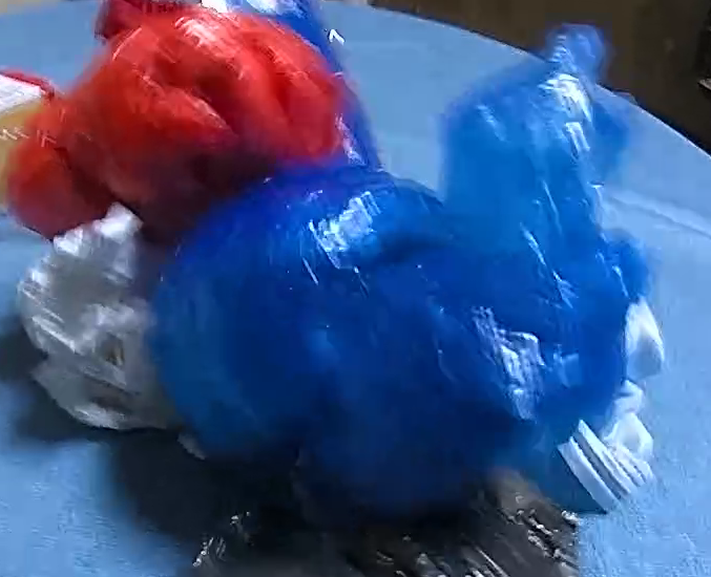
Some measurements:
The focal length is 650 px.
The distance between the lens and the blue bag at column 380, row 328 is 10 centimeters.
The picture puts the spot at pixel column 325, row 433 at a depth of 10 centimeters.
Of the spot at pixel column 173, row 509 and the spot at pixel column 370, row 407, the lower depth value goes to the spot at pixel column 370, row 407.
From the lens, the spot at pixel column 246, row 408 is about 11 centimeters away.
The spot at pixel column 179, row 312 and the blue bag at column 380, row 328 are 4 centimeters apart.
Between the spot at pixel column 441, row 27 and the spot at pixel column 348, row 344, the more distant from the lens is the spot at pixel column 441, row 27.
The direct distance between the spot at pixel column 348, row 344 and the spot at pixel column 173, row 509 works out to 6 centimeters.
